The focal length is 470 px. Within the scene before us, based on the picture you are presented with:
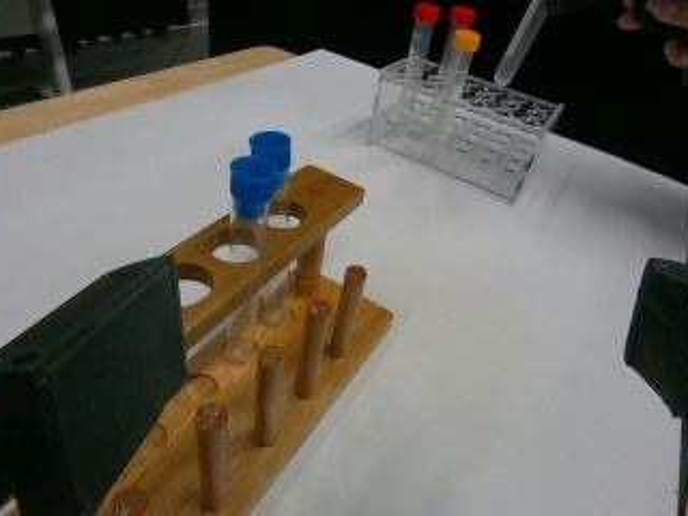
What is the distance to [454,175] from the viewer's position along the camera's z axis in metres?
0.431

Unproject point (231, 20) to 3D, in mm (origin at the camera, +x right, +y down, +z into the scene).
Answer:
(-353, -745, 1473)

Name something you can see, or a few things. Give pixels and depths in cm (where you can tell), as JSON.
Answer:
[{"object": "tube", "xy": [519, 50], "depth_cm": 38.9}, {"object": "clear plastic rack", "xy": [506, 119]}, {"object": "wooden rack", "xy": [271, 355], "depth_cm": 16.5}]

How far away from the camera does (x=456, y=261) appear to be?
0.339 metres

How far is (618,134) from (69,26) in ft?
7.234

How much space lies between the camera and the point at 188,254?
0.590ft

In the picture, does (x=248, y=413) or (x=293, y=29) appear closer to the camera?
(x=248, y=413)

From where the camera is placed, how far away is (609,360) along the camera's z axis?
0.284 metres

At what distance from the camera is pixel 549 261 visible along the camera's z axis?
1.164 feet

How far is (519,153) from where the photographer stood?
0.380 m

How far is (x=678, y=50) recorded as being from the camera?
0.352m

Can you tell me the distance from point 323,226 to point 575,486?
173 mm

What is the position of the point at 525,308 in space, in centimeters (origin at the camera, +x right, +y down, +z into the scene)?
(12.3, 3.4, 31.0)

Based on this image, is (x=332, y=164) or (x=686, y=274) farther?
(x=332, y=164)

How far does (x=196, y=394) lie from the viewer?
0.212m

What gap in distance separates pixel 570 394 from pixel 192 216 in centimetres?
27.2

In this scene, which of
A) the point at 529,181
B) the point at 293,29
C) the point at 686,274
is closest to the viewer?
the point at 686,274
